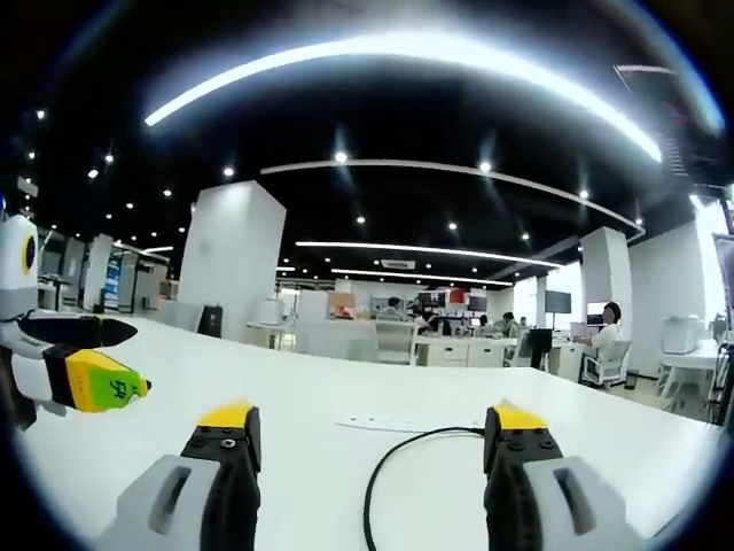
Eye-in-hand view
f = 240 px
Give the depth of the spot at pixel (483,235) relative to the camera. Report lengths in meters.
About 4.736 meters.
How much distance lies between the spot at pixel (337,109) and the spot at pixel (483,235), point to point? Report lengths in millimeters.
About 3941 millimeters.
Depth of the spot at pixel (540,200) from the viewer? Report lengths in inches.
About 122.1 inches.
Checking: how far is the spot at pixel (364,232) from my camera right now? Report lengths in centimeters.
About 531.2 centimeters.
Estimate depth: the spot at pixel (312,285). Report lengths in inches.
About 218.4 inches.
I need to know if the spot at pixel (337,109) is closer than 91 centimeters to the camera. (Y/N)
N.
